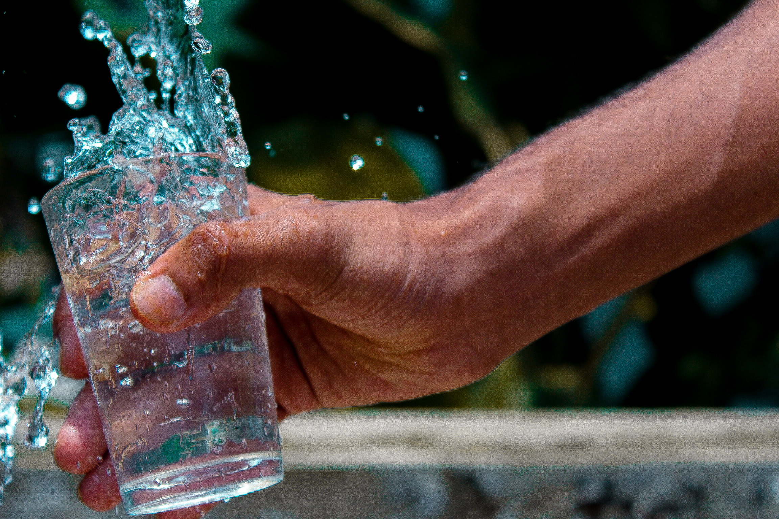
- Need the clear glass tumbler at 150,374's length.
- 11.5 centimeters.
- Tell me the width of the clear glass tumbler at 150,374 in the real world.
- 6.0 centimeters.
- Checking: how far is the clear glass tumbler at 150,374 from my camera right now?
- 35.1 centimeters.
